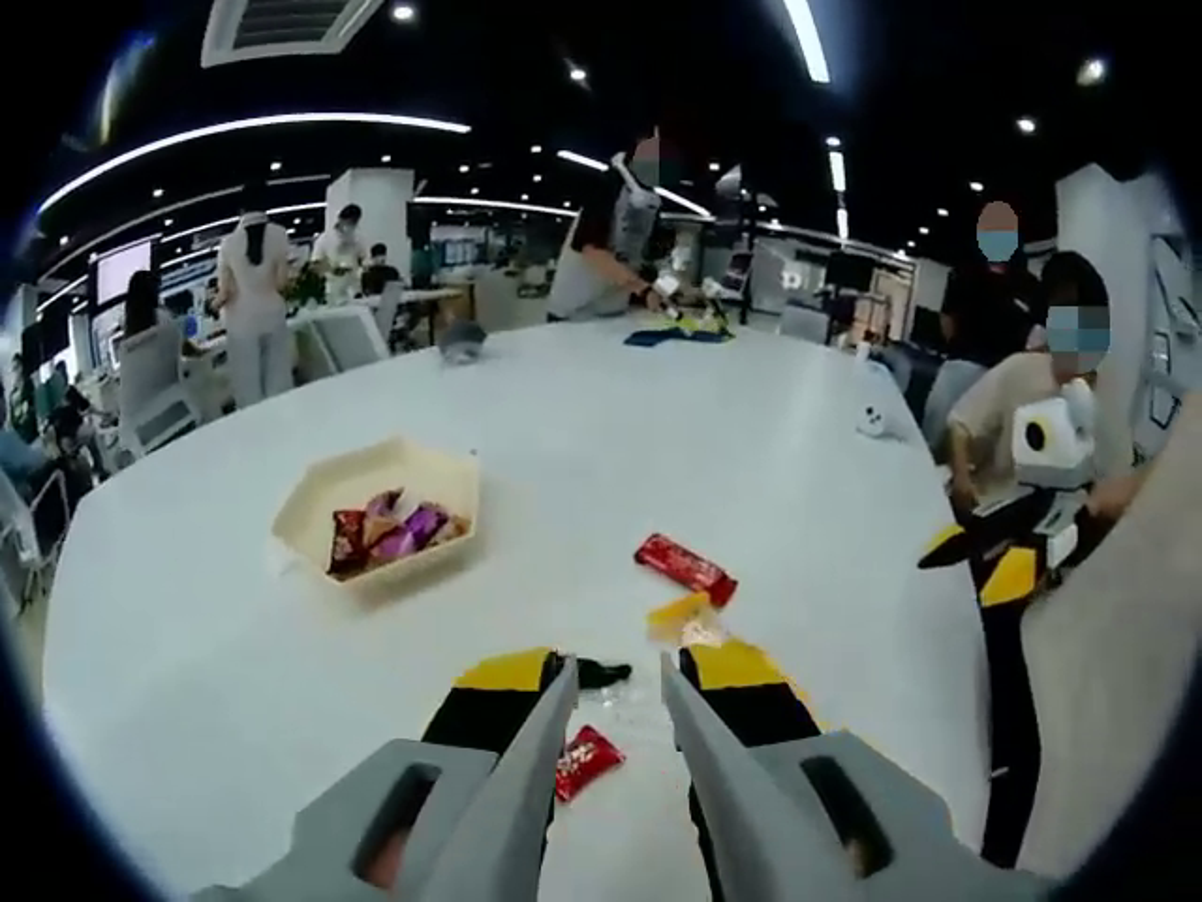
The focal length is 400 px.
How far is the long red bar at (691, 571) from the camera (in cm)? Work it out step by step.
Actual size ≈ 8.5 cm
Opposite edges: (641, 544), (734, 595)
Apparent size = √((734 − 641)² + (595 − 544)²) = 106 px
Depth = focal length × actual size / apparent size = 400 × 8.5 / 106 = 32.1 cm
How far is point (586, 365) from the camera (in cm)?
84.7
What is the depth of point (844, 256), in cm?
293.4
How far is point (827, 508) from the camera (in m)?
0.406
